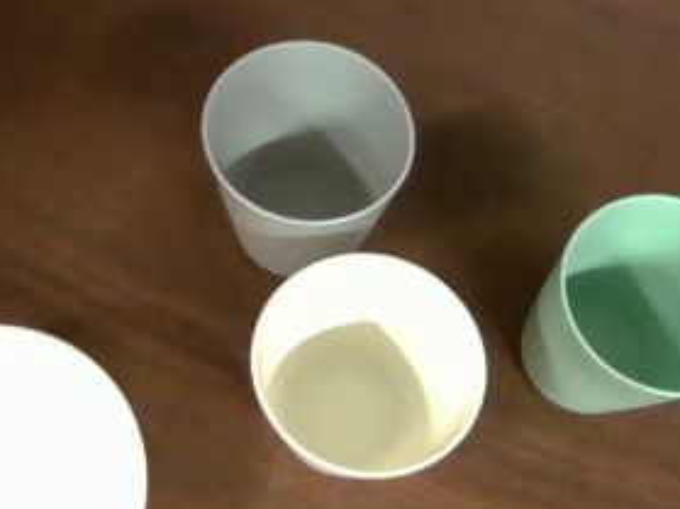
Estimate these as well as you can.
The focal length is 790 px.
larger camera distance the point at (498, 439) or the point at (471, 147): The point at (471, 147).
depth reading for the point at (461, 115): 40.1 cm.
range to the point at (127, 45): 40.1 cm.
